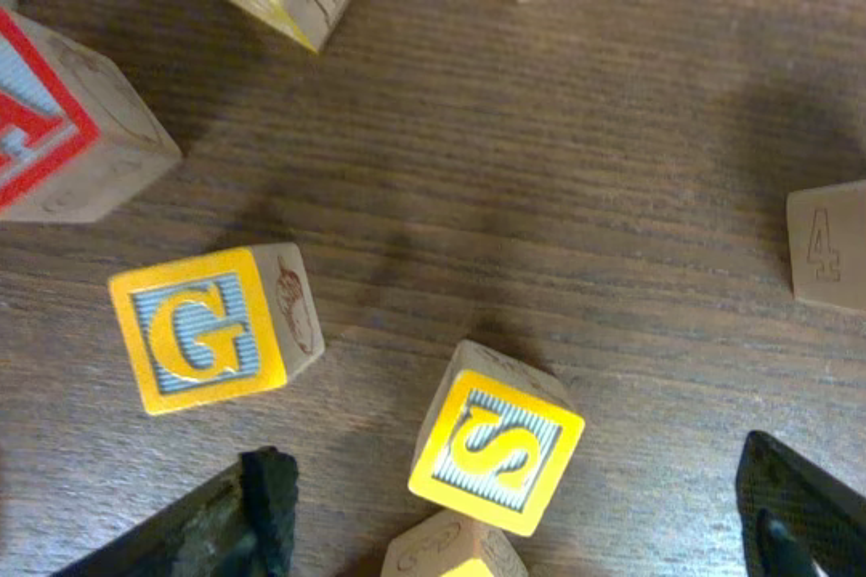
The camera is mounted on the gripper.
1. Compute the lateral displacement of the cube seen at (79, 145) from the center of the fingertips.
84 millimeters left
2. Fingertips to the block seen at (218, 322), what's the distance?
About 65 millimeters
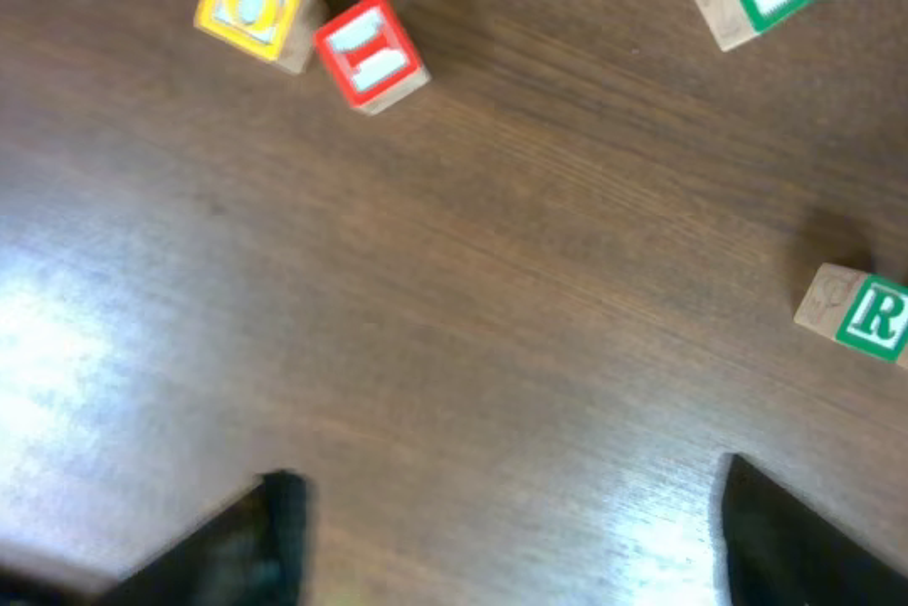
3. Compute the lateral displacement of the yellow corner block seen at (249, 24) from the center of the fingertips.
87 millimeters left
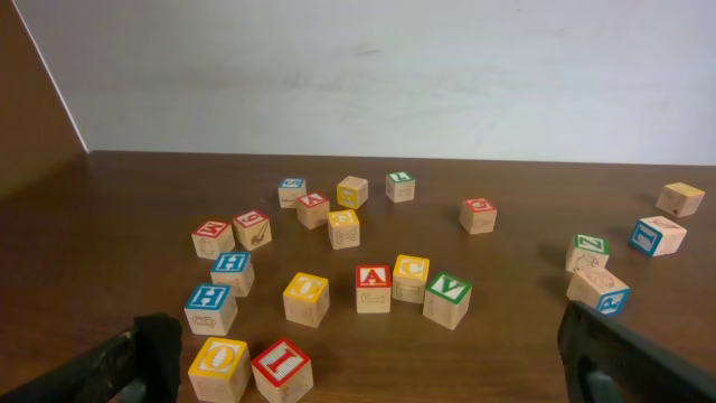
4. Compute the lateral displacement of the cube seen at (657, 235) from the center of the fingertips.
313 millimeters right
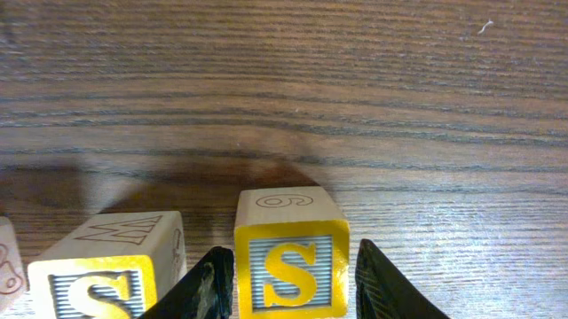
5. Compute the lateral displacement of the block seen at (290, 224) from the center of the fingertips.
3 millimeters right
